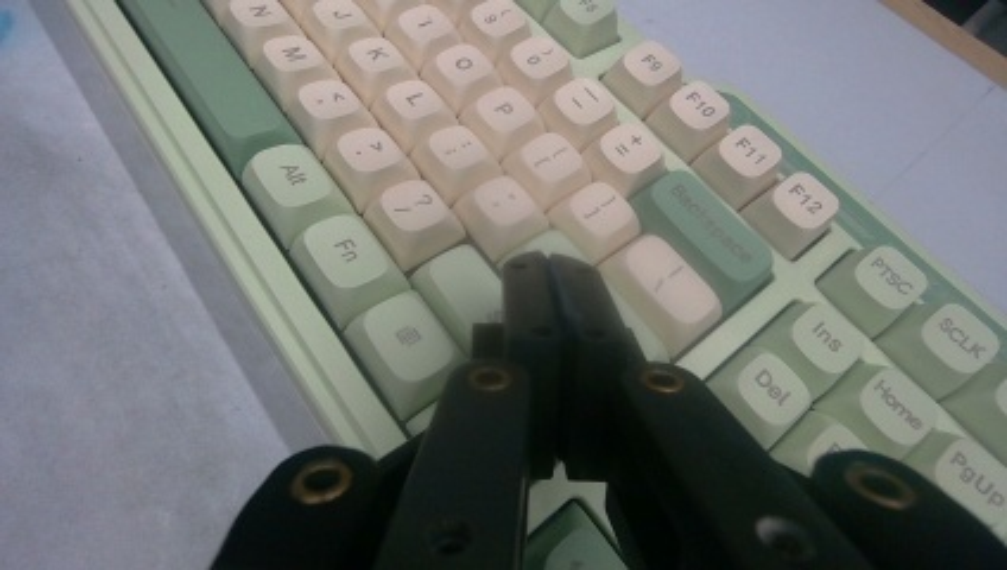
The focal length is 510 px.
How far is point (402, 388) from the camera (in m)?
0.097
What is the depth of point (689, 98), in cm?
14.1
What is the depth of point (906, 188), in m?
0.206
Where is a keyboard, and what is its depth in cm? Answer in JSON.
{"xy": [400, 141], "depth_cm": 12.9}
